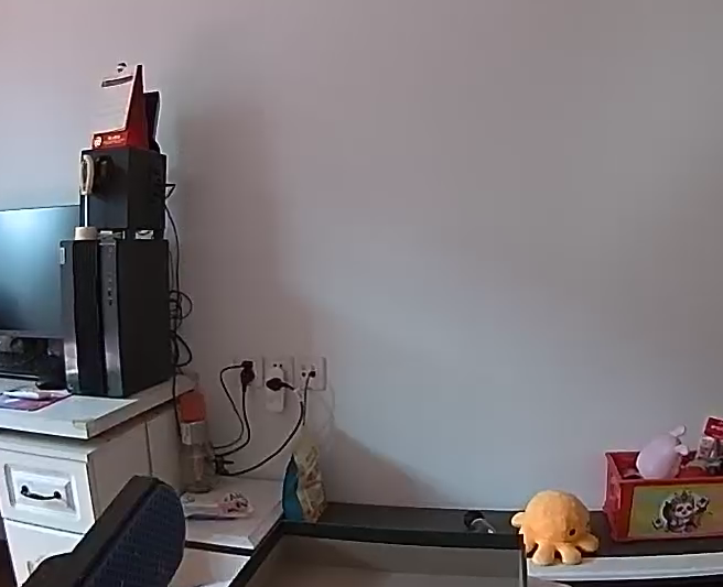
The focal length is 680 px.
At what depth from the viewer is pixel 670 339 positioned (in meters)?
1.57

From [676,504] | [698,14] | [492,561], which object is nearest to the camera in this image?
[492,561]

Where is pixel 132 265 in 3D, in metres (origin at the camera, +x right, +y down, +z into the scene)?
(-0.543, -0.064, 1.545)

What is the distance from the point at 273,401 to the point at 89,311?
21.07 inches

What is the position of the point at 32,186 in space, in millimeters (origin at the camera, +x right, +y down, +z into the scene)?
(-1022, -321, 1903)

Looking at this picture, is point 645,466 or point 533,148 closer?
point 645,466

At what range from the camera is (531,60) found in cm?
161.2

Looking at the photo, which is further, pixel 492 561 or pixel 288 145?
pixel 288 145

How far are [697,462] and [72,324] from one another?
1.52 metres

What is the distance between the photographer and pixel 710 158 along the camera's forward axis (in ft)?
5.03

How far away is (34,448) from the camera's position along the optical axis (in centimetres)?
131.0

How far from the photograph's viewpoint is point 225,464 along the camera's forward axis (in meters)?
1.78

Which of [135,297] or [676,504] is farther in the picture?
[135,297]

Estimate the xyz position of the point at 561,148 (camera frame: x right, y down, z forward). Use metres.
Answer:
(0.489, -0.363, 1.606)

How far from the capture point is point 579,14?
158.3 centimetres

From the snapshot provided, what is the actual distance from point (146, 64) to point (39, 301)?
28.48 inches

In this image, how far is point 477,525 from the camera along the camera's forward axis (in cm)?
149.3

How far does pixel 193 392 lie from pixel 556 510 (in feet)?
3.06

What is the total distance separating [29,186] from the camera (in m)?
1.91

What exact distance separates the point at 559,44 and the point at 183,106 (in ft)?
3.34

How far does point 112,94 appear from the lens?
1567mm

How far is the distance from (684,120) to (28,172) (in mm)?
1889

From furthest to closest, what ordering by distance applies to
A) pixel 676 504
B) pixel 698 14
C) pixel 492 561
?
pixel 698 14, pixel 676 504, pixel 492 561
